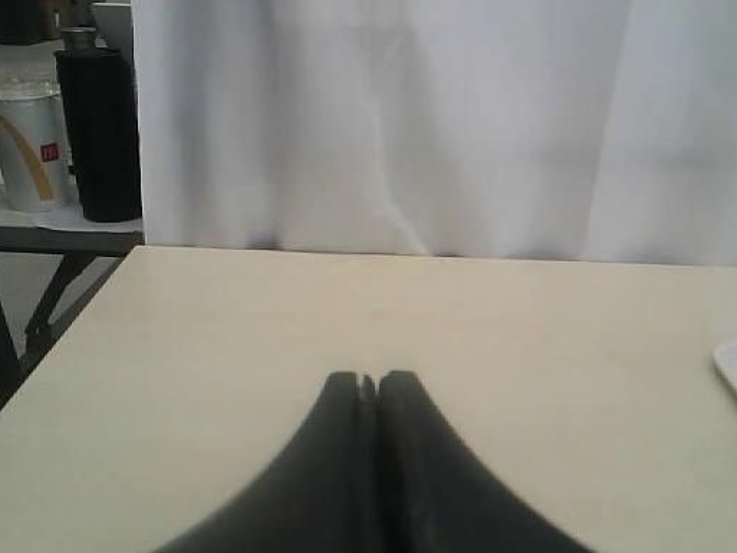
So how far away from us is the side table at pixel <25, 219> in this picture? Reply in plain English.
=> The camera's distance to the side table at pixel <25, 219> comes out to 787 millimeters.
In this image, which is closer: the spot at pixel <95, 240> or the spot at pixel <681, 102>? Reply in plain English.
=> Looking at the spot at pixel <95, 240> and the spot at pixel <681, 102>, the camera sits closer to the spot at pixel <681, 102>.
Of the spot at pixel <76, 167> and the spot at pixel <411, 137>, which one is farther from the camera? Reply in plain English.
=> From the camera's viewpoint, the farther of the spot at pixel <411, 137> and the spot at pixel <76, 167> is the spot at pixel <76, 167>.
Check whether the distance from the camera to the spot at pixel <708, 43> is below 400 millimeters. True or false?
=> false
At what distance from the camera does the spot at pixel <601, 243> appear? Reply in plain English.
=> The distance from the camera to the spot at pixel <601, 243> is 675 millimeters.
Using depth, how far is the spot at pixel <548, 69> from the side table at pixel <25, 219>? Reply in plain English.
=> Straight-line distance, the spot at pixel <548, 69> to the side table at pixel <25, 219>: 573 millimeters.
